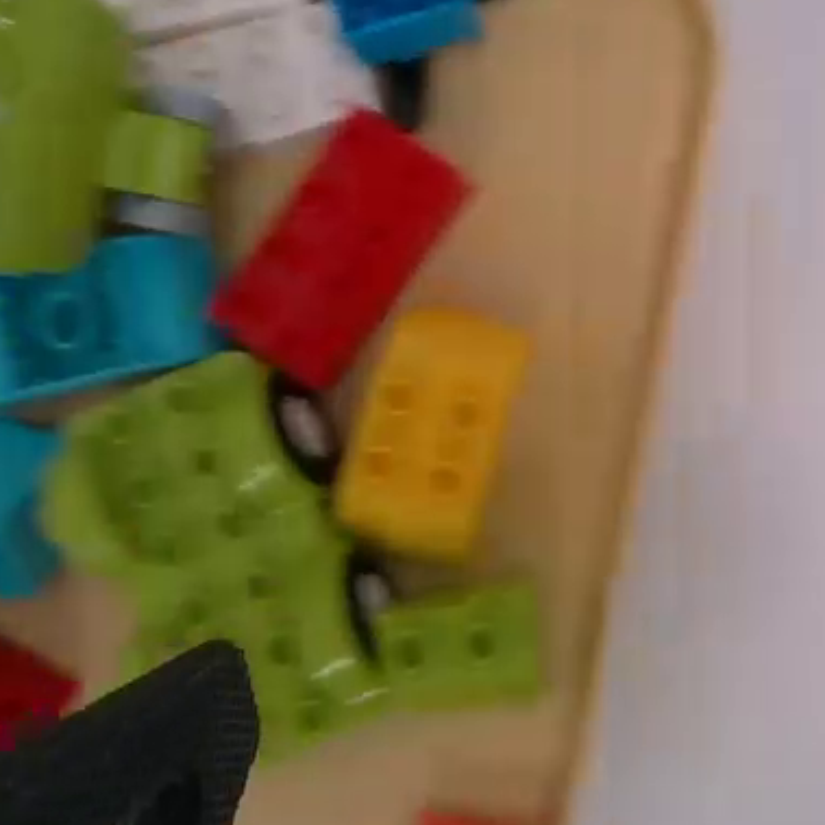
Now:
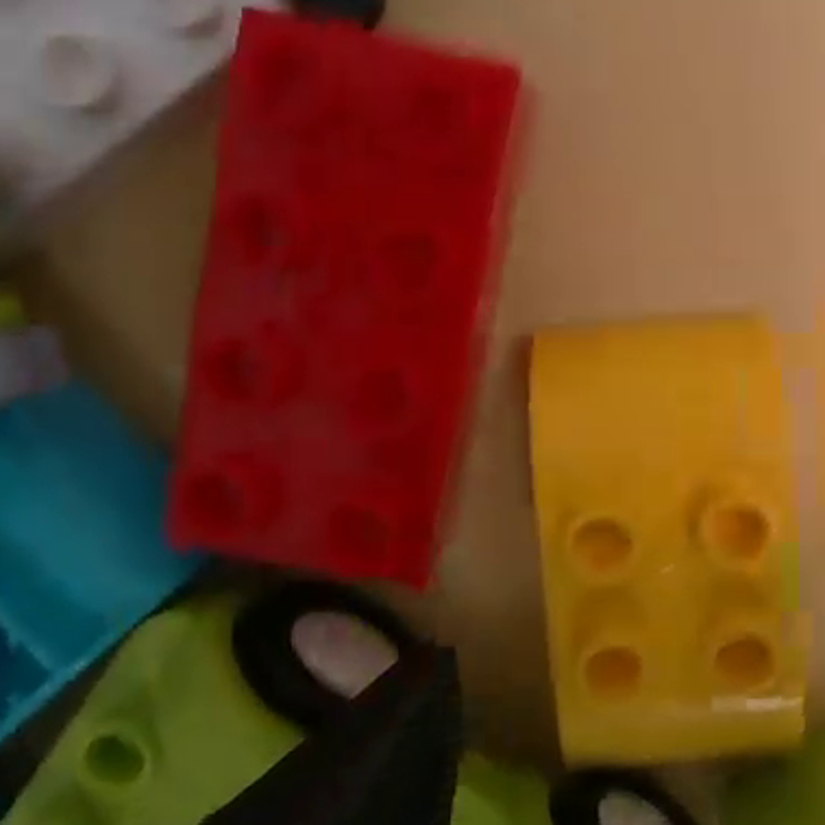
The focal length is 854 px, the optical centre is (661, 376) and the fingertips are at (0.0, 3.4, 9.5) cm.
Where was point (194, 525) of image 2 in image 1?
[230, 311]
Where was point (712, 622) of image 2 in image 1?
[436, 456]
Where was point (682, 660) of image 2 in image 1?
[414, 470]
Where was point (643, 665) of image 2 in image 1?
[394, 465]
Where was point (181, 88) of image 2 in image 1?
[315, 124]
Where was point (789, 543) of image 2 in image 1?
[490, 431]
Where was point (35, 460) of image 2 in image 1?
[169, 263]
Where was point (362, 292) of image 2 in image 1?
[350, 241]
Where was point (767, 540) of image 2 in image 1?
[479, 424]
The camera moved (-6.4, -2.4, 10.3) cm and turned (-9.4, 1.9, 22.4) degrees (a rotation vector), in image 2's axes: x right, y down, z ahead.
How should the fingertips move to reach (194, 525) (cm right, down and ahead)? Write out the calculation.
Same point in image 1: (230, 311)
Lens distortion: small
Without the rotation = (230, 311) rotated by (9.4, -1.9, -22.4) degrees = (171, 350)
Shift in y = 350 − 525 = -175 px
Pixels from centre = 350 − 376 = -26 px
Depth = (focal length × move down − pixels from centre × move ahead) / shift = (854 × (-2.4) − (-26) × 10.3) / (-175) = (-2049.6 − (-267.8)) / (-175) = -1781.8 / (-175) = 10.2 cm
Right of the camera = (x − centre x) × depth / focal length = (194 − 661) × 10.2 / 854 = -5.6 cm
Down from the camera = (y − centre y) × depth / focal length = (525 − 376) × 10.2 / 854 = 1.8 cm
Offset = (right, down, depth) − fingertips = (-5.6, 1.8, 10.2) − (0.0, 3.4, 9.5) = (-5.6, -1.6, 0.7) cm
Between the fingers? no
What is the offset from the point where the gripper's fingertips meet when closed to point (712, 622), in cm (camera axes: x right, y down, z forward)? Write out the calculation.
Same point in image 1: (436, 456)
Lens distortion: small
Without the rotation = (436, 456) rotated by (9.4, -1.9, -22.4) degrees = (429, 404)
Shift in x = 429 − 712 = -283 px
Pixels from centre = 429 − 661 = -232 px
Depth = (focal length × move right − pixels from centre × move ahead) / shift = (854 × (-6.4) − (-232) × 10.3) / (-283) = (-5465.6 − (-2389.6)) / (-283) = -3076 / (-283) = 10.9 cm
Right of the camera = (x − centre x) × depth / focal length = (712 − 661) × 10.9 / 854 = 0.7 cm
Down from the camera = (y − centre y) × depth / focal length = (622 − 376) × 10.9 / 854 = 3.1 cm
Offset = (right, down, depth) − fingertips = (0.7, 3.1, 10.9) − (0.0, 3.4, 9.5) = (0.7, -0.3, 1.4) cm
Between the fingers? maybe
